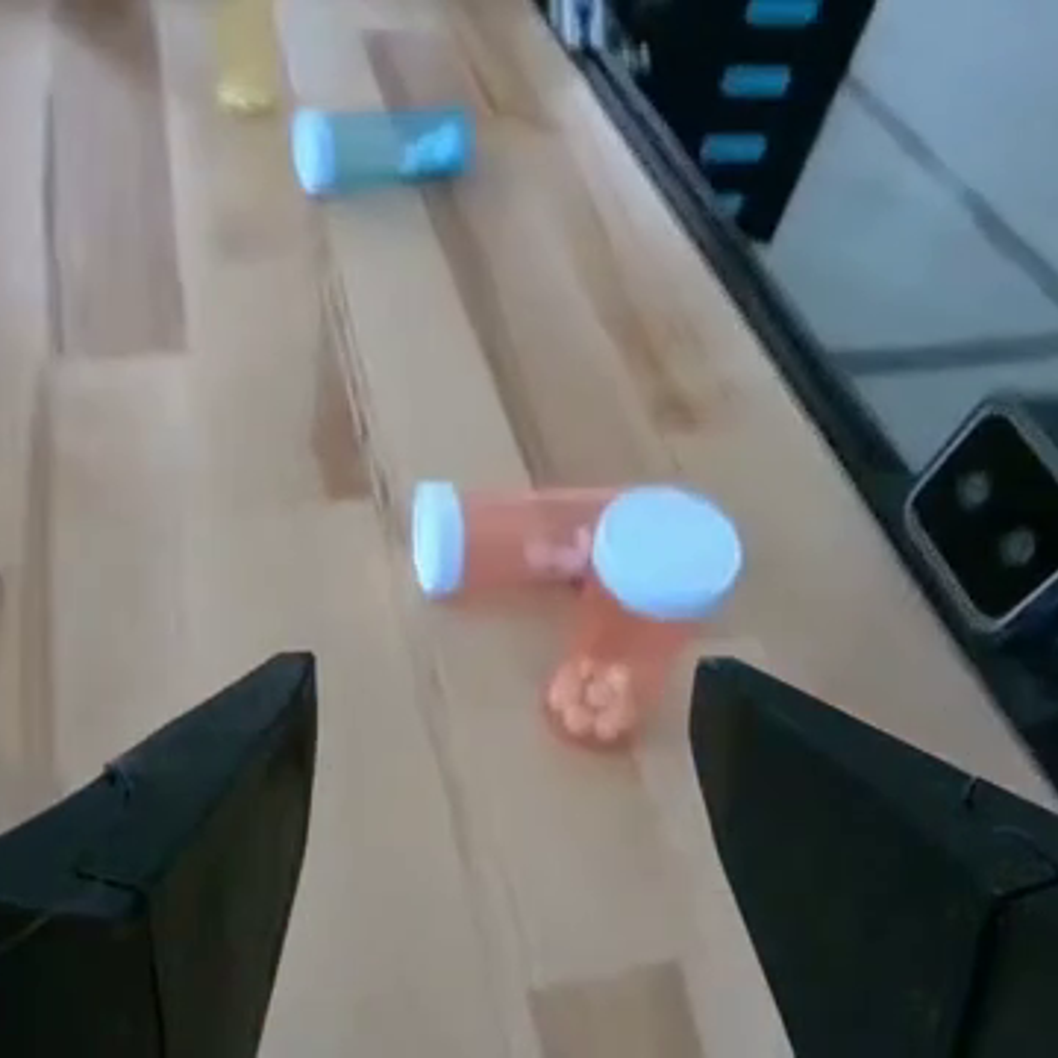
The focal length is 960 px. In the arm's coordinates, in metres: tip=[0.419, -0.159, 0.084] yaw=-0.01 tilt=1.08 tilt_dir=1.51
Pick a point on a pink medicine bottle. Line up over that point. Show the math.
Pink medicine bottle: at (492, 539)
Spot straight below the gripper: (443, 970)
Offset right in the picture ≈ 0.010 m
Offset up in the picture ≈ 0.093 m
Picture right, in the arm's axes = (cos(yaw), sin(yaw)) = (cos(-0.01), sin(-0.01)) = (1.000, -0.010)
Picture up, in the arm's axes = (-sin(yaw), cos(yaw)) = (0.010, 1.000)
Move = offset right × picture right + offset up × picture up = 0.010 × (1.000, -0.010) + 0.093 × (0.010, 1.000) = (0.011, 0.093) m
Goal = tip + move = (0.419, -0.159) + (0.011, 0.093) = (0.430, -0.066) m
Length of the move = √(0.011² + 0.093²) = 0.094 m
Lined up to begin with (within 0.02 m)? 0.094 ≥ 0.02, so no
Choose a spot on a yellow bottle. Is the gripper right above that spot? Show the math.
Yellow bottle: at (257, 83)
Spot straight below the gripper: (443, 970)
Offset right in the picture ≈ -0.076 m
Offset up in the picture ≈ 0.334 m
Picture right, in the arm's axes = (cos(yaw), sin(yaw)) = (cos(-0.01), sin(-0.01)) = (1.000, -0.010)
Picture up, in the arm's axes = (-sin(yaw), cos(yaw)) = (0.010, 1.000)
Move = offset right × picture right + offset up × picture up = -0.076 × (1.000, -0.010) + 0.334 × (0.010, 1.000) = (-0.073, 0.335) m
Goal = tip + move = (0.419, -0.159) + (-0.073, 0.335) = (0.346, 0.176) m
Length of the move = √((-0.073)² + 0.335²) = 0.343 m
Lined up (within 0.02 m)? 0.343 ≥ 0.02, so no
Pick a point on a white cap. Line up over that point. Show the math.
White cap: at (439, 504)
Spot straight below the gripper: (443, 970)
Offset right in the picture ≈ -0.004 m
Offset up in the picture ≈ 0.097 m
Picture right, in the arm's axes = (cos(yaw), sin(yaw)) = (cos(-0.01), sin(-0.01)) = (1.000, -0.010)
Picture up, in the arm's axes = (-sin(yaw), cos(yaw)) = (0.010, 1.000)
Move = offset right × picture right + offset up × picture up = -0.004 × (1.000, -0.010) + 0.097 × (0.010, 1.000) = (-0.003, 0.097) m
Goal = tip + move = (0.419, -0.159) + (-0.003, 0.097) = (0.416, -0.062) m
Length of the move = √((-0.003)² + 0.097²) = 0.097 m
Lined up to begin with (within 0.02 m)? 0.097 ≥ 0.02, so no
